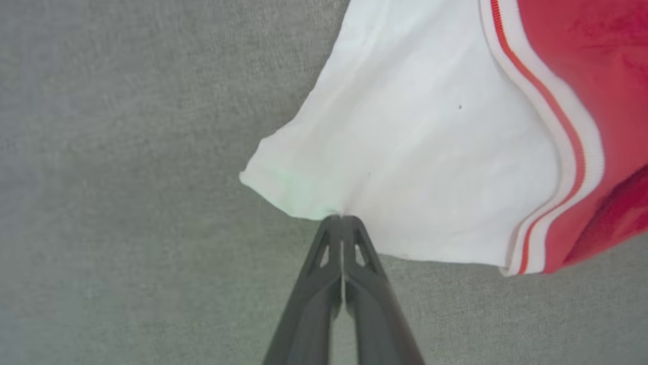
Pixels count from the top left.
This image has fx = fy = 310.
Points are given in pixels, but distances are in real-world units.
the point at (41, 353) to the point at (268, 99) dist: 0.203 metres
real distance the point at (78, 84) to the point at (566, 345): 0.311 metres
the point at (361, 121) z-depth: 0.155 metres
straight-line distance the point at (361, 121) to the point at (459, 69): 0.055 metres
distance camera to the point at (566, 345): 0.169 metres
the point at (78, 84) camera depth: 0.171 metres
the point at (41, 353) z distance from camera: 0.187 metres
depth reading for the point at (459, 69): 0.152 metres
